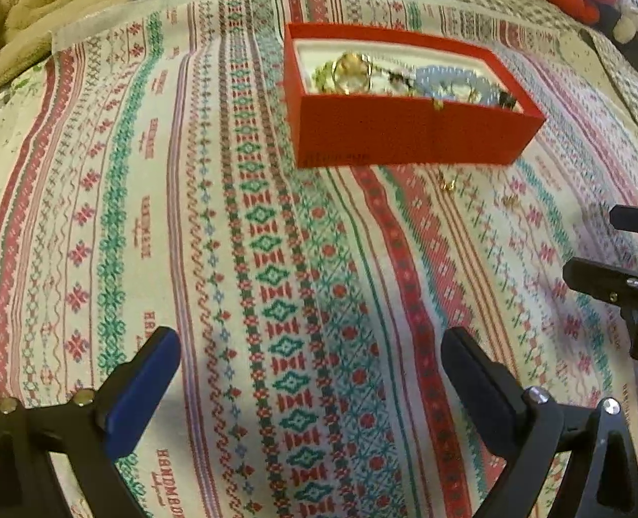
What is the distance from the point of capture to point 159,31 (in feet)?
0.776

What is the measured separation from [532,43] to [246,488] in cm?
62.2

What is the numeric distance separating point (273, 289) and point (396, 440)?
0.318 ft

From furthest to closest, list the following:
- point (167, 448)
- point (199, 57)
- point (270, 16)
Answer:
point (270, 16) > point (199, 57) > point (167, 448)

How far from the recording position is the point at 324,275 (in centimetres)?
15.8

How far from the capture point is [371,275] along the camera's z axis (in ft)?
0.527

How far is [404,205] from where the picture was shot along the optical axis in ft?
0.594

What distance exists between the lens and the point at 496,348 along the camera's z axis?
15.1 centimetres

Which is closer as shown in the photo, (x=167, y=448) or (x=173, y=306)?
(x=167, y=448)

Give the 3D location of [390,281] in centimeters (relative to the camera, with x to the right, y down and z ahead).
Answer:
(3.8, 1.2, 16.1)

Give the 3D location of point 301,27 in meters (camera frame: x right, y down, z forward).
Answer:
(-0.011, -0.160, 0.172)

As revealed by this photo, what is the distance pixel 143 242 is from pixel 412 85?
0.620ft

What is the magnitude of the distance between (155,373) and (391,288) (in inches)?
4.66

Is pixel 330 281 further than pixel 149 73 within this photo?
No

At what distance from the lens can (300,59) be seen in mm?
180

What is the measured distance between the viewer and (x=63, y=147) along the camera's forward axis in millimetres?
191

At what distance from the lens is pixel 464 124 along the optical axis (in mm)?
165

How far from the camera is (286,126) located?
0.200 meters

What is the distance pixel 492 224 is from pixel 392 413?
13.3 cm

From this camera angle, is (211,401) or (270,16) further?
(270,16)

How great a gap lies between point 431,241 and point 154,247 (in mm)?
157

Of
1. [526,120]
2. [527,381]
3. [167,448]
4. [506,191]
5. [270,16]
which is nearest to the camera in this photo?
[167,448]

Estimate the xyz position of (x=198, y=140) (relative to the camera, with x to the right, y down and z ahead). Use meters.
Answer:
(-0.079, -0.078, 0.184)
